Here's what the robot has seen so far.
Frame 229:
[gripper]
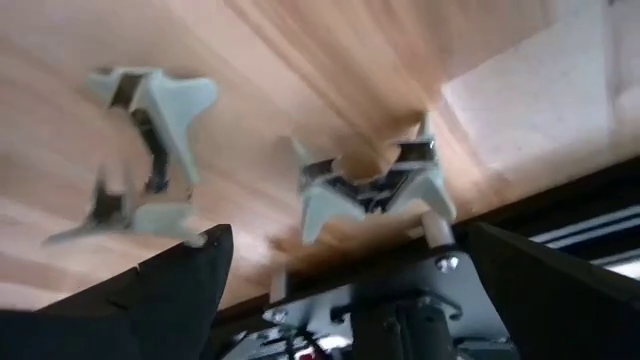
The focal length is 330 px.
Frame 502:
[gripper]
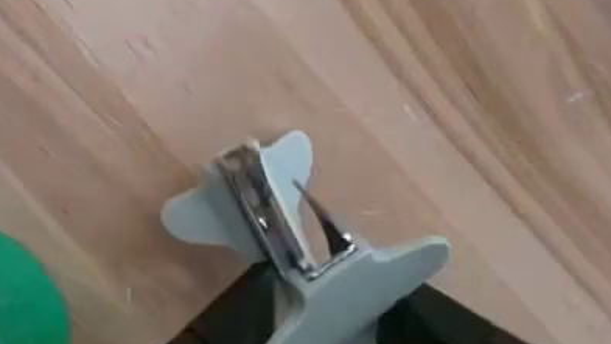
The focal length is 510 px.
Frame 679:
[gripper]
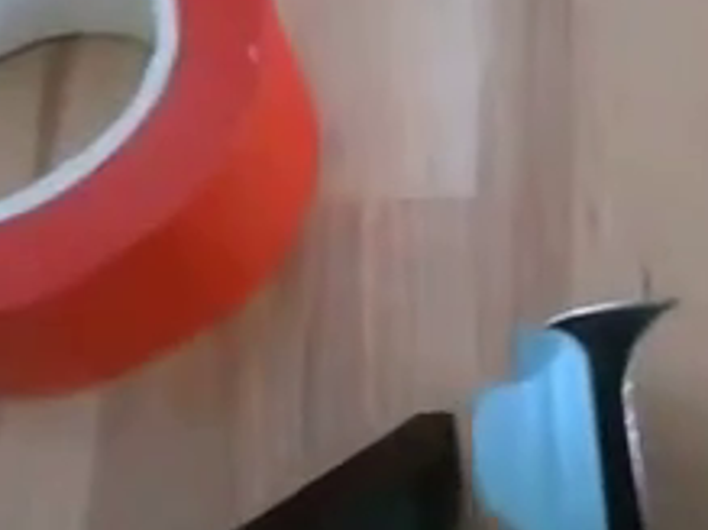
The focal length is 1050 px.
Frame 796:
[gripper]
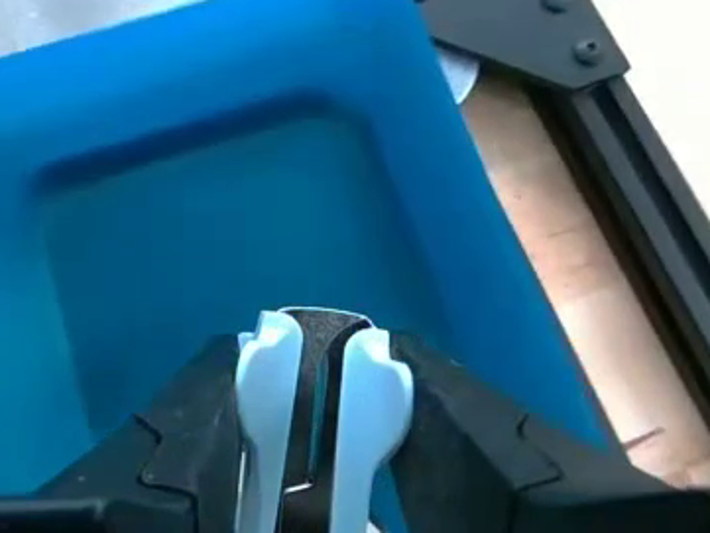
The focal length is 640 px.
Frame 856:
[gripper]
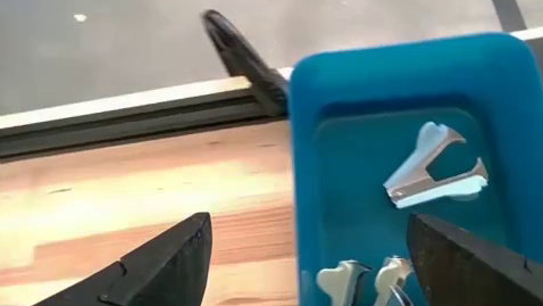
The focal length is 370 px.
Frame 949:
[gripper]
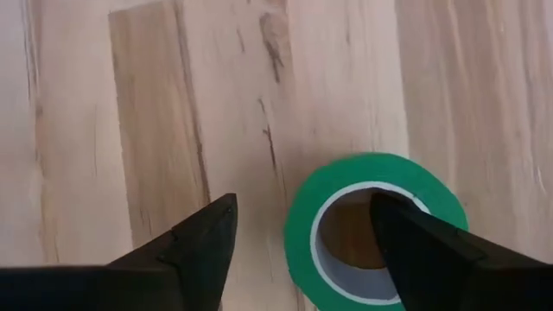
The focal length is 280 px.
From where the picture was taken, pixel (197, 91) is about 0.134m away.
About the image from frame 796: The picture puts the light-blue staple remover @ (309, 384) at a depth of 0.102m.
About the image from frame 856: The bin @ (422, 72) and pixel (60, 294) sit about 0.208m from each other.
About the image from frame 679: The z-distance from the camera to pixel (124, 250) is 0.116m.
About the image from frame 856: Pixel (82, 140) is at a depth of 0.288m.
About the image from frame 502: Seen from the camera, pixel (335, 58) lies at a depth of 0.119m.
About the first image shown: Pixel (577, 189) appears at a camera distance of 0.138m.
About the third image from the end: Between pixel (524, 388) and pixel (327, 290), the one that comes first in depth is pixel (524, 388).
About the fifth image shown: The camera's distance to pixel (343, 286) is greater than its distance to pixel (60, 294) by 0.138m.
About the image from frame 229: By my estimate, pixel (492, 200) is 0.151m from the camera.
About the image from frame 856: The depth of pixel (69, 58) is 1.538m.
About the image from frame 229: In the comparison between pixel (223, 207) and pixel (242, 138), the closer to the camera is pixel (242, 138).
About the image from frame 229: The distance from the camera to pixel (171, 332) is 0.071m.
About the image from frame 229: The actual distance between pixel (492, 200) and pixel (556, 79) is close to 0.063m.
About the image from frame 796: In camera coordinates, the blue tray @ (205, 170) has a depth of 0.203m.
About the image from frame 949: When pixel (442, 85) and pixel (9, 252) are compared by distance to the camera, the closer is pixel (442, 85).
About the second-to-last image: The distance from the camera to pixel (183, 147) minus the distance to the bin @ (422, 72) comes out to 0.067m.
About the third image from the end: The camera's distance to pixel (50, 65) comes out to 0.144m.
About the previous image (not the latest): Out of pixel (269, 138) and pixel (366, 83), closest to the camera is pixel (366, 83).
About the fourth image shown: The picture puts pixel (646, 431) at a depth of 0.206m.
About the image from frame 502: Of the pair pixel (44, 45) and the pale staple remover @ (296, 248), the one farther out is pixel (44, 45).
